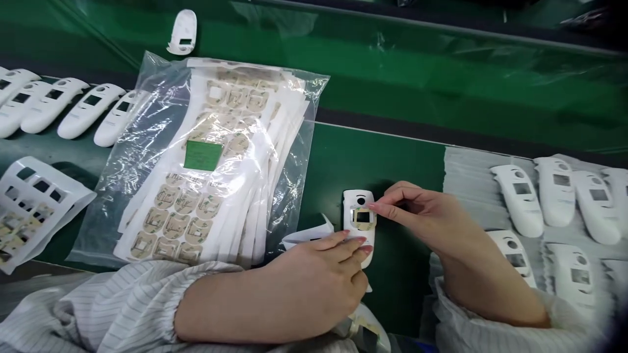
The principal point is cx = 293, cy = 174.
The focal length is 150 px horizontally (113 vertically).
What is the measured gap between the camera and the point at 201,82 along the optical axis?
0.223m

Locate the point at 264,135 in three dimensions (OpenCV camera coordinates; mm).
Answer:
(-41, -74, 219)

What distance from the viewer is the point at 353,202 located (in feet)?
0.704

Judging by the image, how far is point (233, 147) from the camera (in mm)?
214

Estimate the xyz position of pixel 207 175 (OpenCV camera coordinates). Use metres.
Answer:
(-0.117, 0.002, 0.208)

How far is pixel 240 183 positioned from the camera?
0.207 meters

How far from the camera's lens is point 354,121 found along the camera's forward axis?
0.247m

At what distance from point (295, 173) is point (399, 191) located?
13.9 cm

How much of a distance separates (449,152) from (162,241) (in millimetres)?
443

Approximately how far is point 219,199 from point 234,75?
9.25 inches

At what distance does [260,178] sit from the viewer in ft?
0.704

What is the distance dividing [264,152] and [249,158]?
2.3 centimetres

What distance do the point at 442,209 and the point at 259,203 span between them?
0.203m

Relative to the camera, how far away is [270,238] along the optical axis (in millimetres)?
215

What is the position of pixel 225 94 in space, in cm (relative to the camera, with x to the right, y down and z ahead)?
(-9.9, -15.6, 22.6)

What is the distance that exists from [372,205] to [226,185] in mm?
189

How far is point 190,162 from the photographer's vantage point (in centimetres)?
20.8

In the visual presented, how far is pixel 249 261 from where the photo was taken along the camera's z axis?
0.199m
